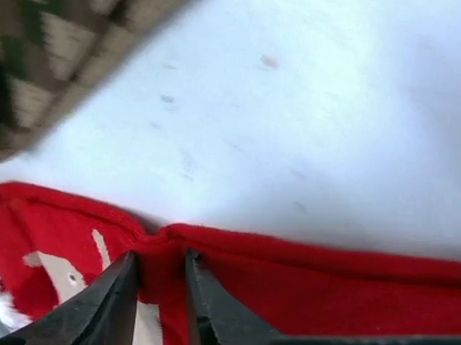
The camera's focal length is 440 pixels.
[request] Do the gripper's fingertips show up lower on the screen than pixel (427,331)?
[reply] no
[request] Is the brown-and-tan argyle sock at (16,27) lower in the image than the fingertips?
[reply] no
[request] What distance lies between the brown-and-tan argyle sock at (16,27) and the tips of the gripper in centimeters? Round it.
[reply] ~8 cm
